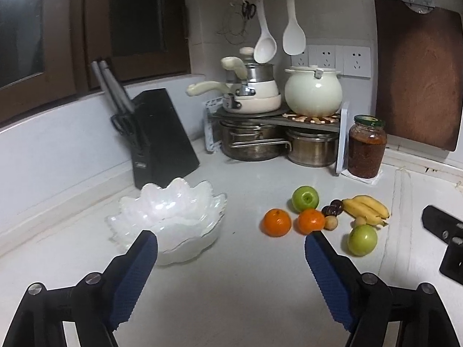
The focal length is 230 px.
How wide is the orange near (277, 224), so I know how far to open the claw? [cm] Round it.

The width of the orange near (277, 224) is 5 centimeters.

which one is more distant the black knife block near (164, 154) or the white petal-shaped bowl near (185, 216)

Between the black knife block near (164, 154) and the white petal-shaped bowl near (185, 216), the object deeper in the scene is the black knife block.

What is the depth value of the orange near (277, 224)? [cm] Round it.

Seen from the camera, the orange near (277, 224) lies at a depth of 34 centimeters.

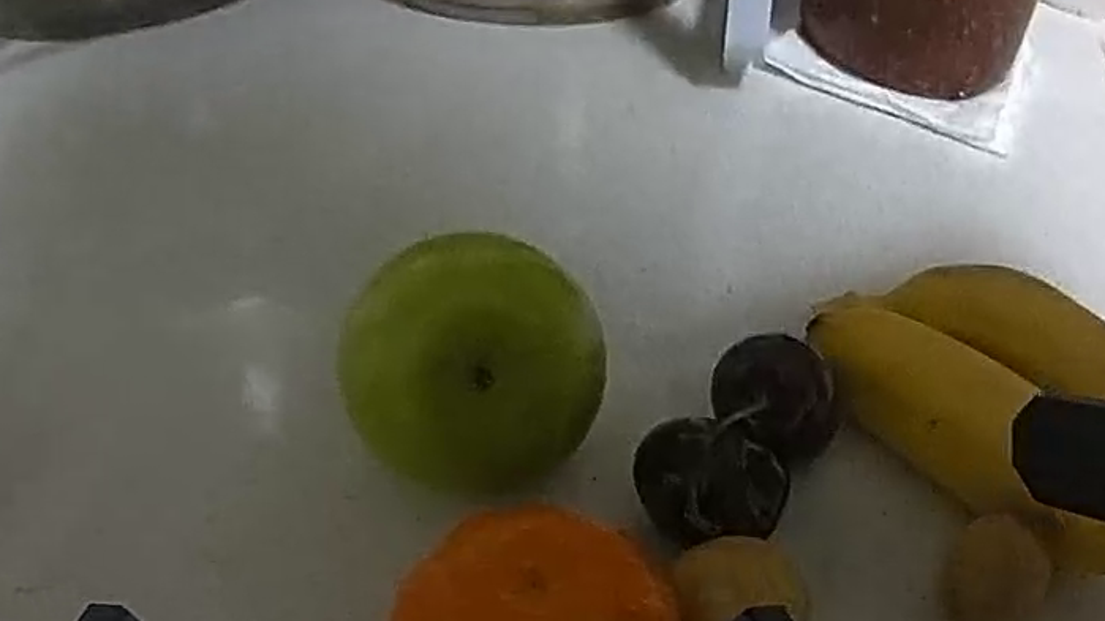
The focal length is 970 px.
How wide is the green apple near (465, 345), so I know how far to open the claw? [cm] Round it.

The width of the green apple near (465, 345) is 5 centimeters.

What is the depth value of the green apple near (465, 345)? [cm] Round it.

Seen from the camera, the green apple near (465, 345) lies at a depth of 17 centimeters.

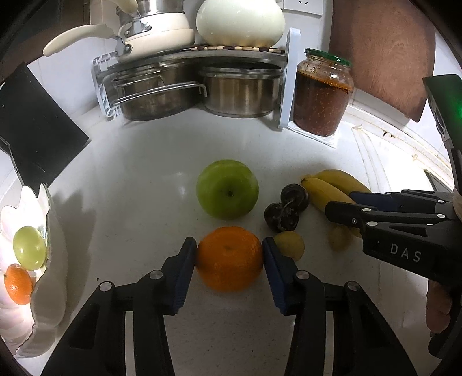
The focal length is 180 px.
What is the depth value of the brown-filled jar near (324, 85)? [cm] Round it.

Seen from the camera, the brown-filled jar near (324, 85) lies at a depth of 19 centimeters.

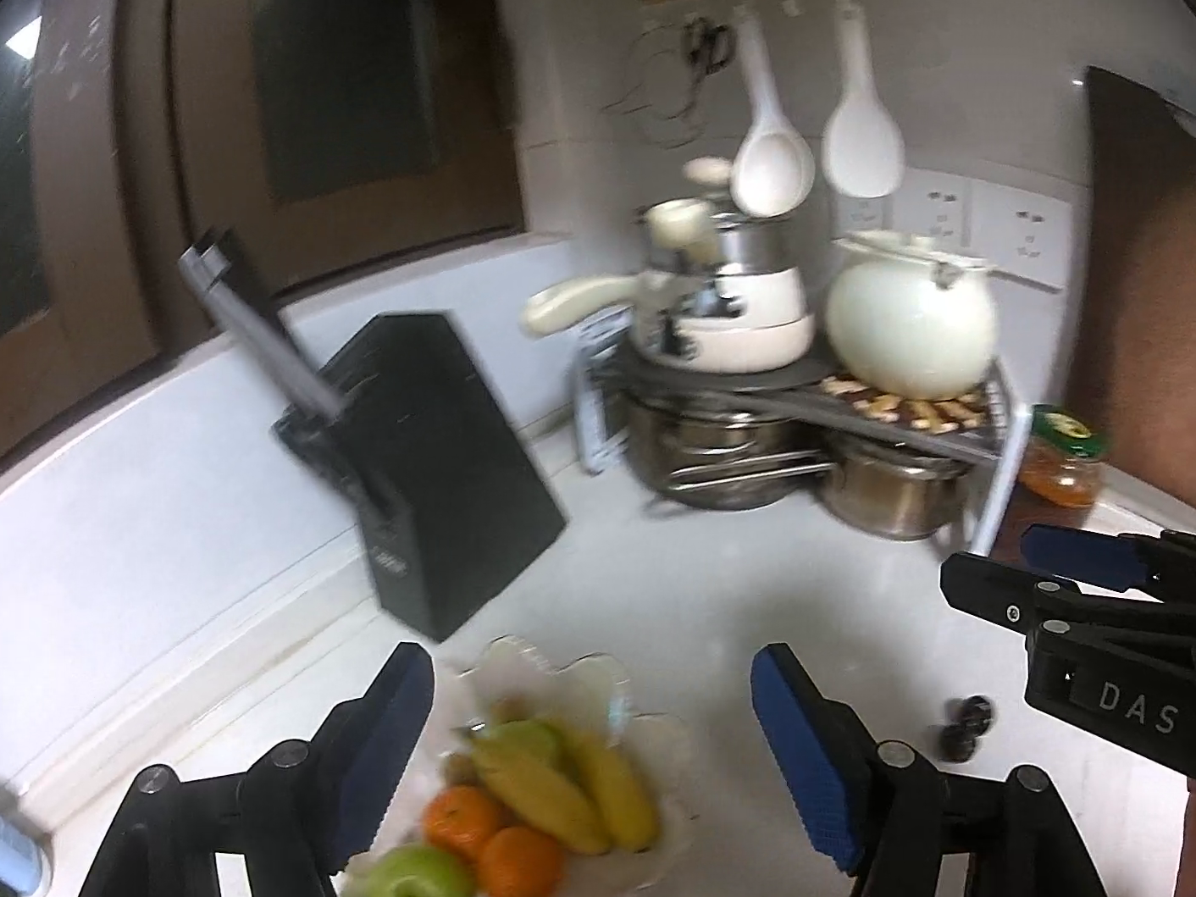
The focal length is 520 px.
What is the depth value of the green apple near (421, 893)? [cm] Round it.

Seen from the camera, the green apple near (421, 893) lies at a depth of 18 centimeters.

